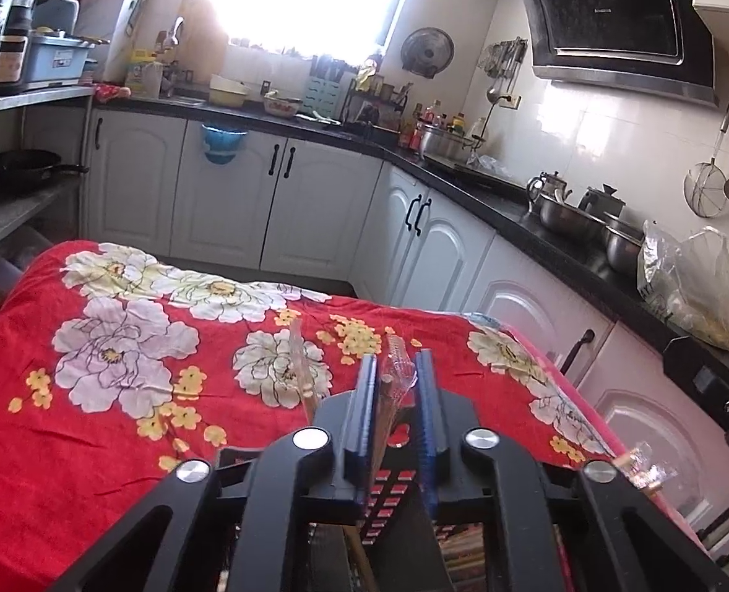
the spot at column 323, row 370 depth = 411 millimetres
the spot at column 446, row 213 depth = 1061 millimetres
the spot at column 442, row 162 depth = 1202 millimetres
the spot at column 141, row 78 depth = 1327 millimetres
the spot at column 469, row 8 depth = 1693 millimetres
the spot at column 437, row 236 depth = 1098 millimetres
